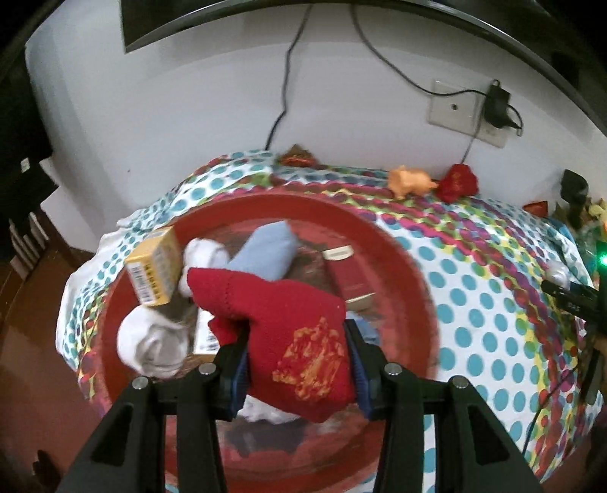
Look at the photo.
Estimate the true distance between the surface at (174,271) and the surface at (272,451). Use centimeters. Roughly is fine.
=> Roughly 20 cm in a straight line.
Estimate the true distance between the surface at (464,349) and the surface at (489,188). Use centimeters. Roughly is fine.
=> Roughly 37 cm in a straight line.
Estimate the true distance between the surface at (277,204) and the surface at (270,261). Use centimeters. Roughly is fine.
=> Roughly 11 cm in a straight line.
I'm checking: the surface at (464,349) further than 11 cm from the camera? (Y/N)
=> Y
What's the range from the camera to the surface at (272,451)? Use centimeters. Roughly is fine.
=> It's about 14 cm away.
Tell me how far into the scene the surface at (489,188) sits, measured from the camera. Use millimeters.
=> Looks like 348 mm.
